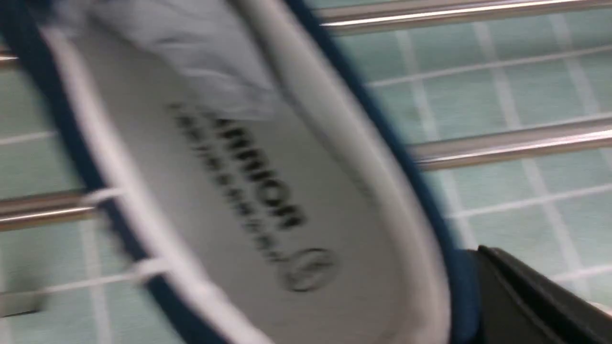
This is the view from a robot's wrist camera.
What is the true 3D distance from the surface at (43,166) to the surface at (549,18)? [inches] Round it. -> Approx. 12 inches
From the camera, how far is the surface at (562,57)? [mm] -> Approx. 256 millimetres
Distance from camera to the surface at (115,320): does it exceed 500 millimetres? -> No
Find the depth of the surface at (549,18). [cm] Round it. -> Approx. 26 centimetres
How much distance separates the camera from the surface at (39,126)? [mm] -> Approx. 233 millimetres
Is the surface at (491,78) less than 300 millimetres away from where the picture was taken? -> Yes
